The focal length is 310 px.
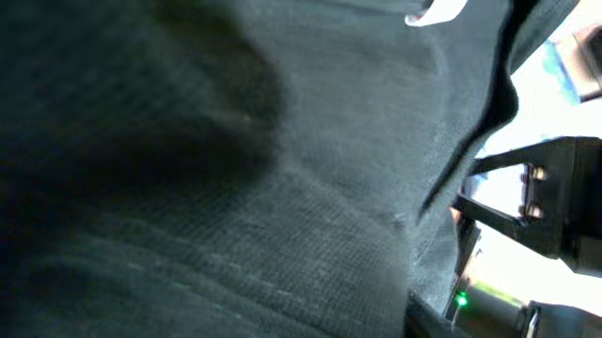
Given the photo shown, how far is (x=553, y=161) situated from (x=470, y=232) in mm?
238

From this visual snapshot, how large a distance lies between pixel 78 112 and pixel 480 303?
0.380 meters

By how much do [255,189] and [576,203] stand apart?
18.0 cm

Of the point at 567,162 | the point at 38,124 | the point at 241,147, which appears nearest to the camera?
the point at 38,124

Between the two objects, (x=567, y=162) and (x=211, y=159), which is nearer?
(x=211, y=159)

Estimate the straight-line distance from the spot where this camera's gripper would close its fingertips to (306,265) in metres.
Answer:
0.029

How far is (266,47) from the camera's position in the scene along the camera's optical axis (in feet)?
0.284

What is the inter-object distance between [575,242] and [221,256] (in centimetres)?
18.5

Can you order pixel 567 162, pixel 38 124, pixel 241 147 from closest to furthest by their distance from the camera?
1. pixel 38 124
2. pixel 241 147
3. pixel 567 162

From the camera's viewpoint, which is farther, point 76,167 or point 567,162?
point 567,162

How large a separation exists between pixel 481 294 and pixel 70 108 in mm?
389

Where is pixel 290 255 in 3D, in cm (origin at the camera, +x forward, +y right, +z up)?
(6.9, -0.3, -1.9)

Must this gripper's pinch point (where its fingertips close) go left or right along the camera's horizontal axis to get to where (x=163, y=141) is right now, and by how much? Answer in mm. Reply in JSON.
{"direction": "left", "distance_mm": 29}

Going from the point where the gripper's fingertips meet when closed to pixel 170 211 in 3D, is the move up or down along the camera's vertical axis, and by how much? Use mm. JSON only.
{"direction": "up", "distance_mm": 25}

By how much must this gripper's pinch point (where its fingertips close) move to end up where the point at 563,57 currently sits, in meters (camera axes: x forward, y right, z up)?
(0.084, 0.156, 0.100)

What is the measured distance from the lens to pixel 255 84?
3.29 inches

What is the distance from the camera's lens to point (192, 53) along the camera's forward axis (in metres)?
0.069

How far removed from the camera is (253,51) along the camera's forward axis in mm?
83

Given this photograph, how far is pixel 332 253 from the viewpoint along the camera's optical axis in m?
0.073

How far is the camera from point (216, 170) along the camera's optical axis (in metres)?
0.071

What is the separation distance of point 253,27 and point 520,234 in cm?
18.3

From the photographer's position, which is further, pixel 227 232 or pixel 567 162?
pixel 567 162

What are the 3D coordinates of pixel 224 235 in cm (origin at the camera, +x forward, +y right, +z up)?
(6.4, -1.6, -1.4)

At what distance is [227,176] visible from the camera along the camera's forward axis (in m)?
0.071

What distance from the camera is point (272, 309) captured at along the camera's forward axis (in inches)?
2.42

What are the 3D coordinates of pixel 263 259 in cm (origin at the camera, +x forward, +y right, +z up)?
(6.5, -0.8, -1.9)

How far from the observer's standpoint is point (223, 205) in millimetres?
68
